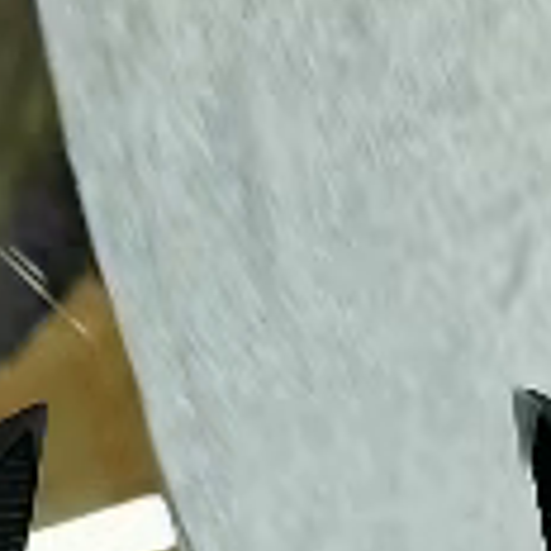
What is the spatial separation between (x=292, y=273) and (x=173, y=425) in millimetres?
56

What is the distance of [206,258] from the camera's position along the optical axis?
0.311 meters

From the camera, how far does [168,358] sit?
31.8 centimetres

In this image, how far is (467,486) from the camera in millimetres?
424

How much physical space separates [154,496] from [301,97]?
0.125m

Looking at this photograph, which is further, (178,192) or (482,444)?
(482,444)

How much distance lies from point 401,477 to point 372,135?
133 millimetres

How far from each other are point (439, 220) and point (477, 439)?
0.099 meters

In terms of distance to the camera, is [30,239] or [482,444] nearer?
[30,239]

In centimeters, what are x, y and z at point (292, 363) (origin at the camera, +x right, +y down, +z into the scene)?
(0.5, 2.7, 34.5)

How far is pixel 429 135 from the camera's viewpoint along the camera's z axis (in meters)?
0.338

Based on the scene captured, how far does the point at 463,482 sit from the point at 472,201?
0.117m

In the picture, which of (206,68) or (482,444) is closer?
(206,68)

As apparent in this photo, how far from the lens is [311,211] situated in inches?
12.79

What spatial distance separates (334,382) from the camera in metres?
0.359

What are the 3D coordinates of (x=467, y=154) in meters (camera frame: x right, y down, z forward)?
(0.059, -0.037, 0.350)

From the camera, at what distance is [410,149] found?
33.7cm

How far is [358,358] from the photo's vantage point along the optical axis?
1.183 feet

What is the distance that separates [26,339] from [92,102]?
64mm

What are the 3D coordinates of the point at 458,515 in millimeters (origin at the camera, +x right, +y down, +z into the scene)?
(68, 90, 427)

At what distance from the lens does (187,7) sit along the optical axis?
10.95 inches
